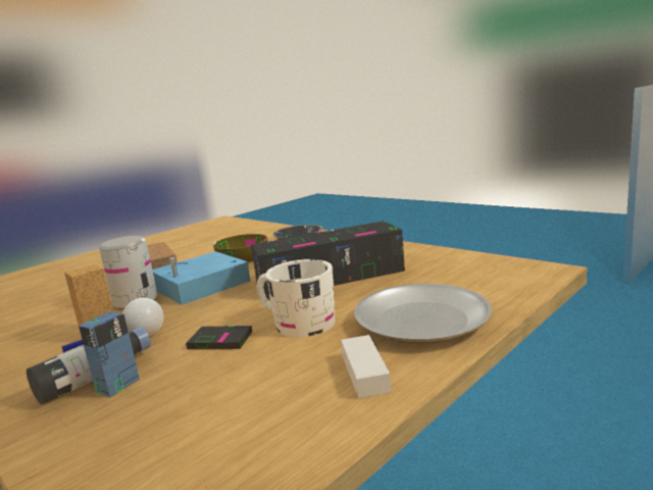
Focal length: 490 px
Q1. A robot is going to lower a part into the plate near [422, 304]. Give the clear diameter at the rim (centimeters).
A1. 17.0

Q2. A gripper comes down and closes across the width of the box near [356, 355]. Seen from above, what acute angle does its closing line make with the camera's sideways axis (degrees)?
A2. 7

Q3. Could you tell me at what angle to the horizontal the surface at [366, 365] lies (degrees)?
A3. 0

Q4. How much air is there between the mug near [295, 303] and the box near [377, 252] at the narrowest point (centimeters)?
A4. 6.9

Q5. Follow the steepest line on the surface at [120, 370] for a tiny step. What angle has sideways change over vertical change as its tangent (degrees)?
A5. 0

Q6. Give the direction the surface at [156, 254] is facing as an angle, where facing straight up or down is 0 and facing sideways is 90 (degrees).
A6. 2

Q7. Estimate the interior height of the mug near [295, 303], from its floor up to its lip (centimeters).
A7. 7.2

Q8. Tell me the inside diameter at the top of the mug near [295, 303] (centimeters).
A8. 8.1

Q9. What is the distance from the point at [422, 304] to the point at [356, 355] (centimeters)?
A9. 19.8

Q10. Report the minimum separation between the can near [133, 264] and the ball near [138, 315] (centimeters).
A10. 9.7

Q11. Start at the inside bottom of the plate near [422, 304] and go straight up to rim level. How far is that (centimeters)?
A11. 1.7

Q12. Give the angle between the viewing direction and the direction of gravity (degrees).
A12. 74

